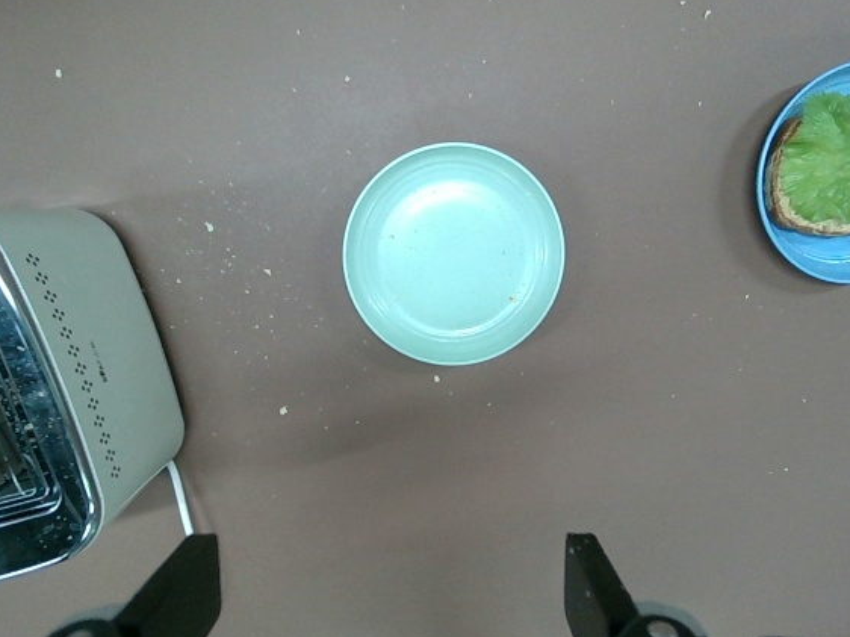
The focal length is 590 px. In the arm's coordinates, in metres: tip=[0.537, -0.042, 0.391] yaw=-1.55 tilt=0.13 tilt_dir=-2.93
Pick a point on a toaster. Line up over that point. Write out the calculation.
Toaster: at (94, 348)
Going straight down, the gripper lands at: (409, 301)
Gap right in the picture ≈ -0.228 m
Gap up in the picture ≈ -0.006 m
Picture right, in the arm's axes = (cos(yaw), sin(yaw)) = (cos(-1.55), sin(-1.55)) = (0.021, -1.000)
Picture up, in the arm's axes = (-sin(yaw), cos(yaw)) = (1.000, 0.021)
Move = gap right × picture right + gap up × picture up = -0.228 × (0.021, -1.000) + (-0.006) × (1.000, 0.021) = (-0.011, 0.228) m
Target = tip + move = (0.537, -0.042) + (-0.011, 0.228) = (0.526, 0.186) m
Length of the move = √((-0.011)² + 0.228²) = 0.228 m
Lined up to begin with (within 0.02 m)? 0.228 ≥ 0.02, so no
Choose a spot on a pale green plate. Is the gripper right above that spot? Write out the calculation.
Pale green plate: at (452, 254)
Going straight down, the gripper lands at: (409, 301)
Gap right in the picture ≈ 0.042 m
Gap up in the picture ≈ 0.042 m
Picture right, in the arm's axes = (cos(yaw), sin(yaw)) = (cos(-1.55), sin(-1.55)) = (0.021, -1.000)
Picture up, in the arm's axes = (-sin(yaw), cos(yaw)) = (1.000, 0.021)
Move = gap right × picture right + gap up × picture up = 0.042 × (0.021, -1.000) + 0.042 × (1.000, 0.021) = (0.043, -0.041) m
Target = tip + move = (0.537, -0.042) + (0.043, -0.041) = (0.580, -0.083) m
Length of the move = √(0.043² + (-0.041)²) = 0.059 m
Lined up (within 0.02 m)? 0.059 ≥ 0.02, so no
